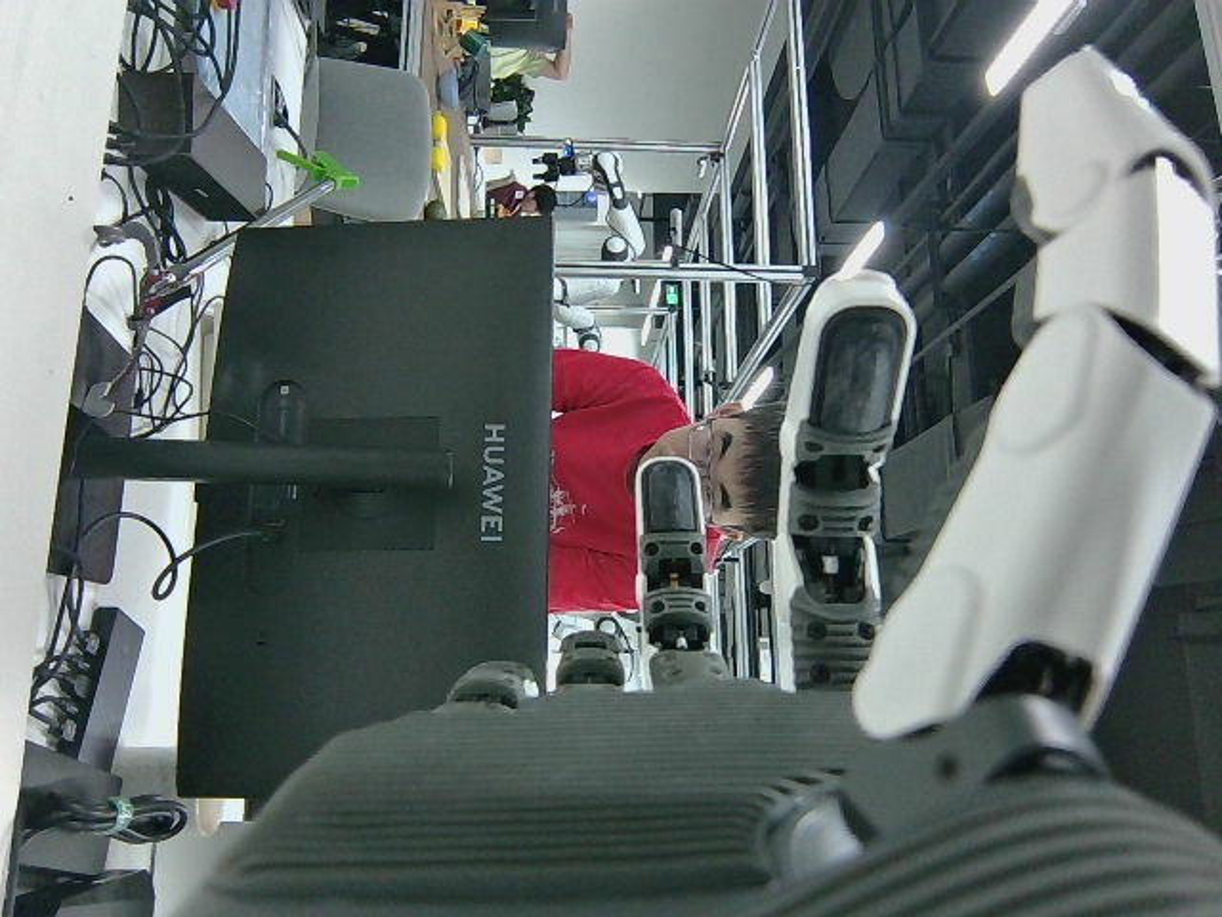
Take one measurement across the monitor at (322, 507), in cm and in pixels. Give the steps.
Actual size ≈ 32.3 cm
Edge pixels: (198, 505), (546, 512)
Size in the image = √((546 − 198)² + (512 − 505)²) = 348 px
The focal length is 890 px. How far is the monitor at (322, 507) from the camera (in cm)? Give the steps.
Distance = focal length × actual size ÷ size in the image = 890 × 32.3 ÷ 348 = 82.6 cm
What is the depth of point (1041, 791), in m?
0.077
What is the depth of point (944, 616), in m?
0.097
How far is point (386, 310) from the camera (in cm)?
84.2
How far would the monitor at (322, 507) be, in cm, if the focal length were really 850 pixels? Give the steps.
Distance = focal length × actual size ÷ size in the image = 850 × 32.3 ÷ 348 = 78.9 cm
